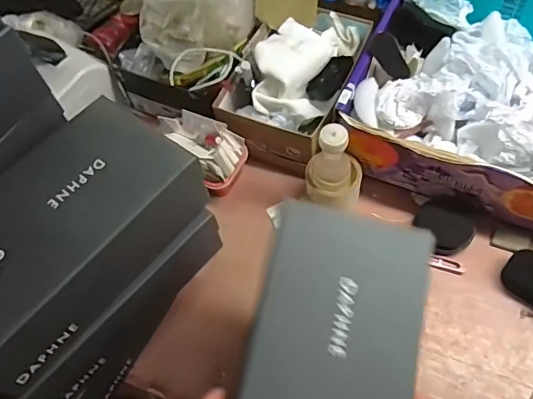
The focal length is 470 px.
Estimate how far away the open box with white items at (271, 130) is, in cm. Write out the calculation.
Edge pixels: (328, 11), (253, 159)
Actual span ≈ 29.5 cm
Span in the image = √((328 - 253)² + (159 - 11)²) = 166 px
Distance from the camera = focal length × actual span / span in the image = 470 × 29.5 / 166 = 83.5 cm
